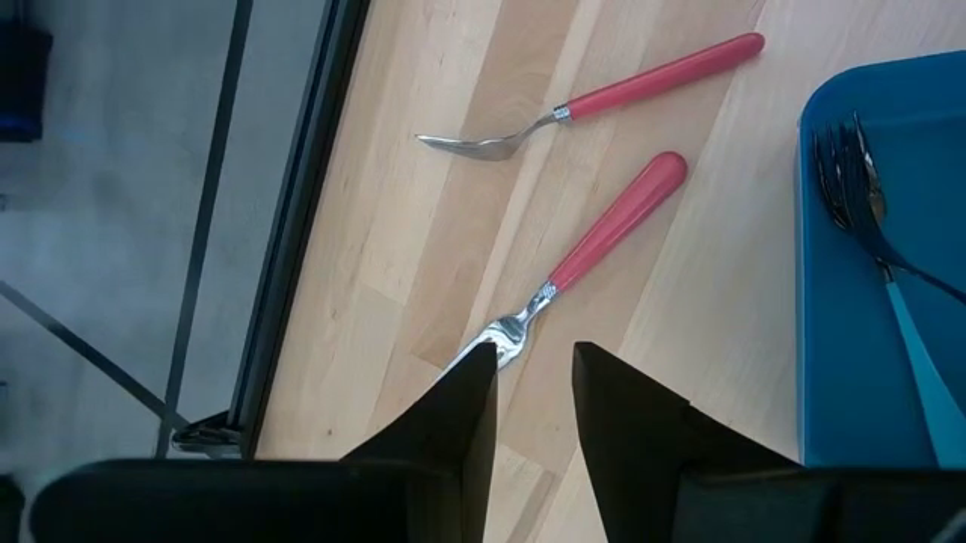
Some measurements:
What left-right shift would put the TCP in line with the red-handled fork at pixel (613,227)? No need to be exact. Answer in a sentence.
It's 59 millimeters right.
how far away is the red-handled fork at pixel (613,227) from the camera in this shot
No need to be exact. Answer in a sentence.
Its depth is about 271 millimeters.
